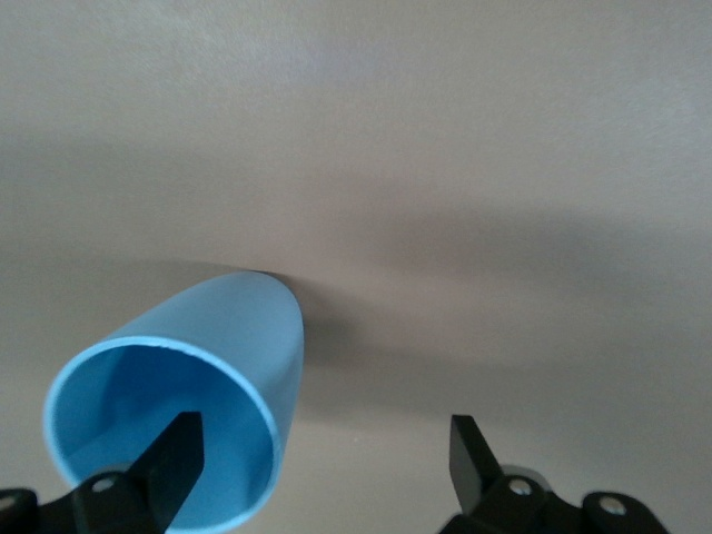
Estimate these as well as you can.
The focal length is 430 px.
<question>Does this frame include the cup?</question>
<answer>Yes</answer>
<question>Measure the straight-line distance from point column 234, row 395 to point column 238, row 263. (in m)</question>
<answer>0.068m</answer>
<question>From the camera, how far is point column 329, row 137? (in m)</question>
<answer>0.208m</answer>
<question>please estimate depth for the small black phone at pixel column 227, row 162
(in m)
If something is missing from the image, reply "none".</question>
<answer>none</answer>
